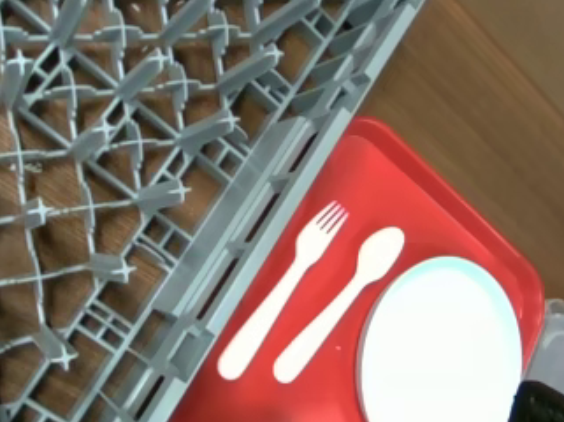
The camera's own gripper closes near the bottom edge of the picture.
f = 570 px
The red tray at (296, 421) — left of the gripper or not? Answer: No.
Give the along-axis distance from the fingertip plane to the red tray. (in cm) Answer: ~25.0 cm.
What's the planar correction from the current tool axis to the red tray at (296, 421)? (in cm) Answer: 4.6 cm right / 26.6 cm down.
